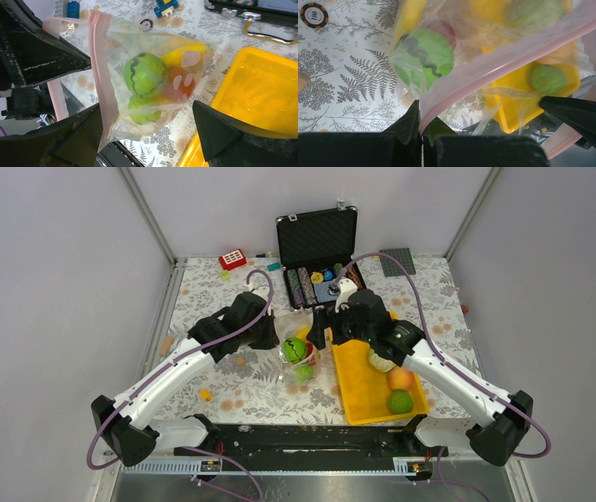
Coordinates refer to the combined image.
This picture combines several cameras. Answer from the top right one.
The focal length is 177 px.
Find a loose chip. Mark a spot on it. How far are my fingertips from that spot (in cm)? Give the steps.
Where the fingertips would meet: pixel (421, 104), depth ≈ 14.9 cm
Loose chip: pixel (314, 14), depth ≈ 28.3 cm
Ahead = object depth − fingertip depth = 28.3 − 14.9 = 13.4 cm
Right of the fingertips ≈ -17.5 cm
Down from the fingertips ≈ -12.8 cm
Distance = √(ahead² + right² + down²) = √(13.4² + (-17.5)² + (-12.8)²) = 25.5 cm
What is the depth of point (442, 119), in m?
0.396
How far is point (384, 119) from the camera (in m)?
0.352
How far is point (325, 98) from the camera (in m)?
0.310
